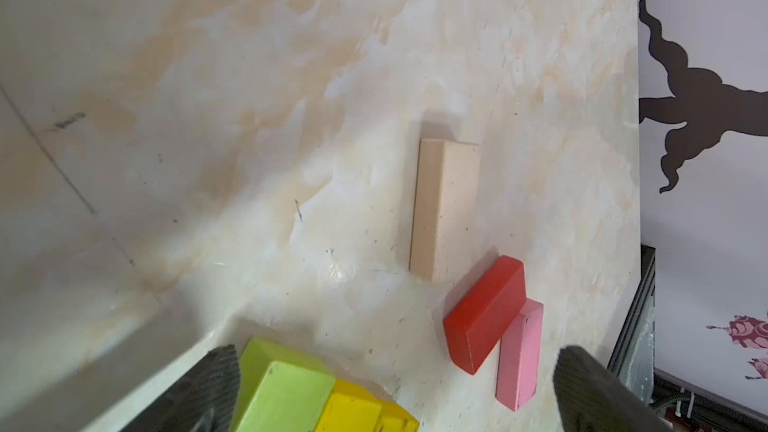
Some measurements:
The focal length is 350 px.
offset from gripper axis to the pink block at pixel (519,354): 80 millimeters to the right, 109 millimeters down
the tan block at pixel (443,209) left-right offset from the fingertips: 23 millimeters to the right
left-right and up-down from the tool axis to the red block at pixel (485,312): 49 millimeters to the right, 58 millimeters down
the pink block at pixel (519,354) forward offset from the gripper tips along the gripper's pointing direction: 86 millimeters
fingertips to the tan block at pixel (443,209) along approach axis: 72 millimeters
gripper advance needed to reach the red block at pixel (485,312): 71 millimeters
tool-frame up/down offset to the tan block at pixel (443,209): 1 millimeter up
